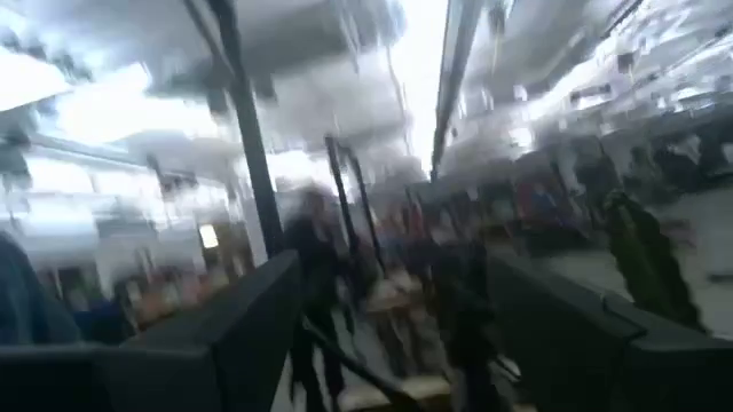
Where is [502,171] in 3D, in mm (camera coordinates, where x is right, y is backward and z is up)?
(1454, -3949, 374)

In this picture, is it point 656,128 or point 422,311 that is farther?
point 656,128

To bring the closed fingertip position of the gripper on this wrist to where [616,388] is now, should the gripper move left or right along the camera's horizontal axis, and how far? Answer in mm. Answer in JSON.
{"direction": "right", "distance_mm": 33}

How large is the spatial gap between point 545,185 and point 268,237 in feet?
12.311

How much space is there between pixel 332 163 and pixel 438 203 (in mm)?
1181

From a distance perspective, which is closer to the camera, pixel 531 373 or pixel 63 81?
pixel 531 373

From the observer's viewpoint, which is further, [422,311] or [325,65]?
[325,65]

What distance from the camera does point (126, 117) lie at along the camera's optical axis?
292.1 cm

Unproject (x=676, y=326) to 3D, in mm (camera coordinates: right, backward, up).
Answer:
(54, -64, -21)

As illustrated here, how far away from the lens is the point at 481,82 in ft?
12.368

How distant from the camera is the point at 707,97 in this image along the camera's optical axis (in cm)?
387.6

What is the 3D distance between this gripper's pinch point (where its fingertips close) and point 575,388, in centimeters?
5.1

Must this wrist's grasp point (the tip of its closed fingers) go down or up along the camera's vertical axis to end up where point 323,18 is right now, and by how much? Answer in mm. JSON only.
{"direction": "up", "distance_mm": 1280}

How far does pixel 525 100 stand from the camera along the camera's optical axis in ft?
13.071

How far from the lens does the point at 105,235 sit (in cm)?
320.3

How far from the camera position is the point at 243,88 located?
93.9cm

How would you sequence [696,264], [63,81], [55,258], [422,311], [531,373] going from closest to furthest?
[531,373] < [422,311] < [63,81] < [55,258] < [696,264]

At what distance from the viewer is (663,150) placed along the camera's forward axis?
390.2 centimetres

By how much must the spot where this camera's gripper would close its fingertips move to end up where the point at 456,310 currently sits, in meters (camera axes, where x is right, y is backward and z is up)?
(0.142, -0.517, -0.159)

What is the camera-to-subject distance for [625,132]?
3.944 meters

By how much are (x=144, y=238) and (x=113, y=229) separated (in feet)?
0.837

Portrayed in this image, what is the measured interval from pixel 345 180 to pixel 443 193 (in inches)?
41.77

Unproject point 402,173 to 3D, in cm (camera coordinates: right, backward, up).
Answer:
(38.6, -394.8, 34.8)

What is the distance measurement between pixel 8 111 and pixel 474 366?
11.477 ft

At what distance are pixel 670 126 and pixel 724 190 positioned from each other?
0.835 m

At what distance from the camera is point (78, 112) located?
109.08 inches

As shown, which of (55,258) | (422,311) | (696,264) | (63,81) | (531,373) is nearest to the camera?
(531,373)
